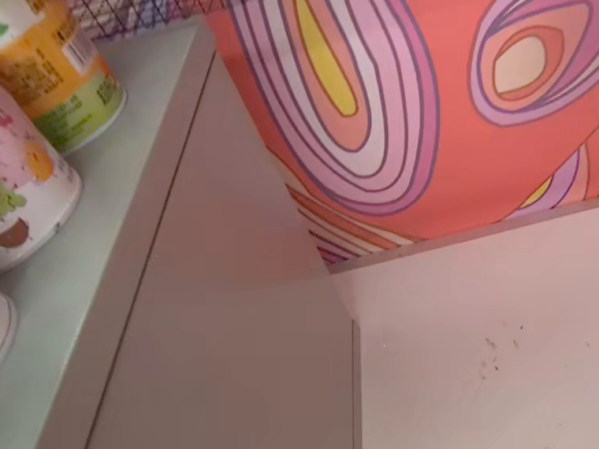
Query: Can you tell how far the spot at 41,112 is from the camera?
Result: 316 millimetres
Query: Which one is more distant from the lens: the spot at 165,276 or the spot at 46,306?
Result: the spot at 165,276
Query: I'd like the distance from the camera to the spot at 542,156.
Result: 615 millimetres
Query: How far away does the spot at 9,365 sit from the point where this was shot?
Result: 223 millimetres
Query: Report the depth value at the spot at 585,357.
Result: 478 millimetres
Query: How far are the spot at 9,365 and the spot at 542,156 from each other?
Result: 576 millimetres
